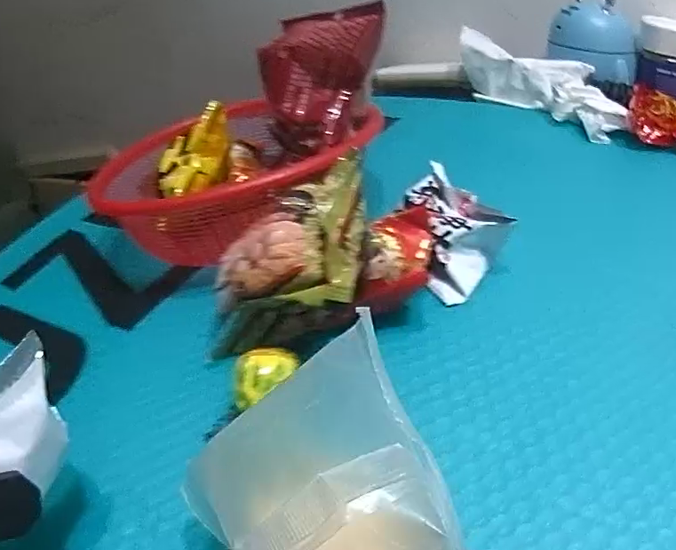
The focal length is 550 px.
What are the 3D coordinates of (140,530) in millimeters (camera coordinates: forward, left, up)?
(169, 72, -87)

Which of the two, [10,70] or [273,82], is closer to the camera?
[273,82]

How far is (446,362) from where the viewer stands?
0.21 meters

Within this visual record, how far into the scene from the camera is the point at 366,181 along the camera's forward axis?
1.209 ft

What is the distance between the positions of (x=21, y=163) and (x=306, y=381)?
50.85 inches

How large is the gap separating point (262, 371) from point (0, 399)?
0.311 feet

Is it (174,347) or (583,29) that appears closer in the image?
(174,347)

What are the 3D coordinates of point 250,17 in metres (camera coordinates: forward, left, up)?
(0.660, 0.114, 0.346)

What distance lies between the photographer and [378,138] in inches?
17.12

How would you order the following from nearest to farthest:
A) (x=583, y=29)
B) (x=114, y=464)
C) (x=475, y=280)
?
(x=114, y=464) < (x=475, y=280) < (x=583, y=29)

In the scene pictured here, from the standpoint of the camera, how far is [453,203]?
271 mm

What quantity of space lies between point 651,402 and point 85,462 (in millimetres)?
228

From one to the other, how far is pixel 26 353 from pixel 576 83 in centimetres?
43.4

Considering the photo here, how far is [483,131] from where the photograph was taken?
418mm

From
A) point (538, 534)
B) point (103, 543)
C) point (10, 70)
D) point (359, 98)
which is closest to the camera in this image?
point (538, 534)

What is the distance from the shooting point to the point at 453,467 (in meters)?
0.17

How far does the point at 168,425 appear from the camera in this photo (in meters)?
0.21

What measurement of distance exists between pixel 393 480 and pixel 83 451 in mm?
167

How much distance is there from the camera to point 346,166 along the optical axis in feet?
0.85

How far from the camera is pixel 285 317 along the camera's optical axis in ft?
0.70

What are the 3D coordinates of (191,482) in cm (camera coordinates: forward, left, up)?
(13.0, 3.9, -5.2)

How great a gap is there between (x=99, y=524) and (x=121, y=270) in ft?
0.62

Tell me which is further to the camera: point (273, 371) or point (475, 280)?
point (475, 280)
